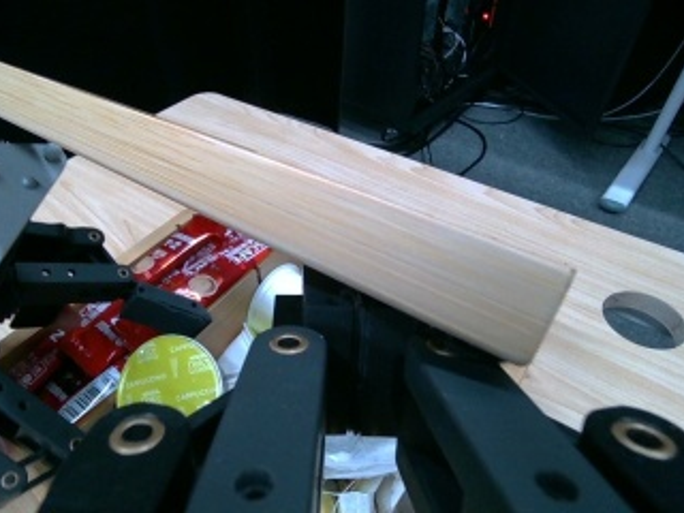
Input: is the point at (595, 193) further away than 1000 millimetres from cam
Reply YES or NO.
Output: YES.
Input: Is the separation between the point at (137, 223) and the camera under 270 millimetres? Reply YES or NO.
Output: NO.
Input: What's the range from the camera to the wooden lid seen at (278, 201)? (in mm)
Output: 80
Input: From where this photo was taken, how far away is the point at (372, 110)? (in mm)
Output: 1647
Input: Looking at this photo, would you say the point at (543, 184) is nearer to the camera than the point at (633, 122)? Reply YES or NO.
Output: YES.
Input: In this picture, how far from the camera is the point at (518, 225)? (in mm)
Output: 404
